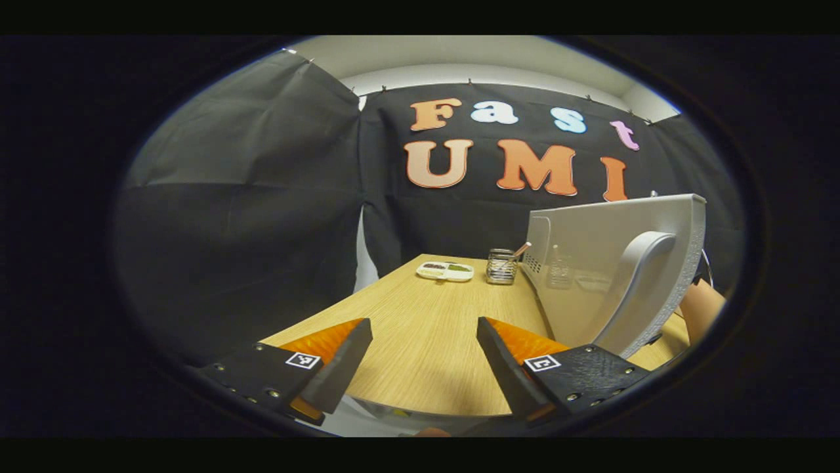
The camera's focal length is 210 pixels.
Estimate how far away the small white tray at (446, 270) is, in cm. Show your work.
Real span ≈ 16.6 cm
Edges: (417, 268), (473, 274)
Apparent span = sqrt((473 - 417)^2 + (274 - 268)^2) = 56 px
Depth = focal length * real span / apparent span = 210 * 16.6 / 56 = 62.3 cm
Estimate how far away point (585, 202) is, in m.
0.731
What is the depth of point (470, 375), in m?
0.198
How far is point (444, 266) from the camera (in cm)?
64.5
